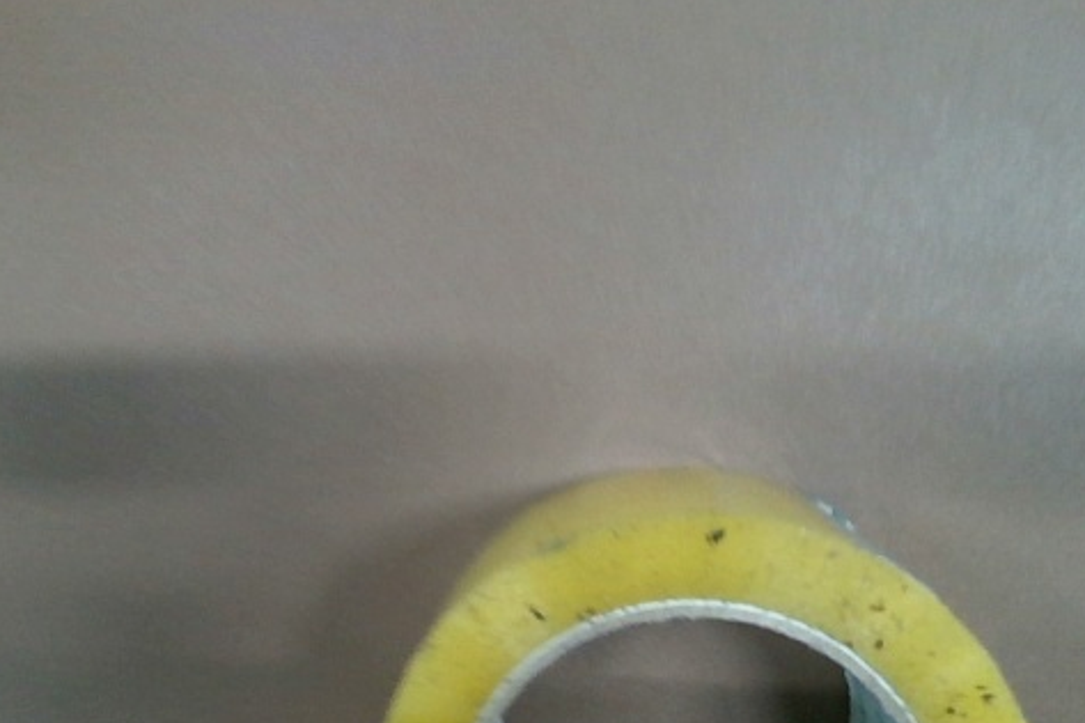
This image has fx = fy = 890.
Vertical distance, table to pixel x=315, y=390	0.0 centimeters
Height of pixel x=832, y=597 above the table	4.4 centimeters
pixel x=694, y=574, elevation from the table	4.6 centimeters
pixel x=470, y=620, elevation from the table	4.8 centimeters
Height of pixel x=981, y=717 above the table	4.2 centimeters
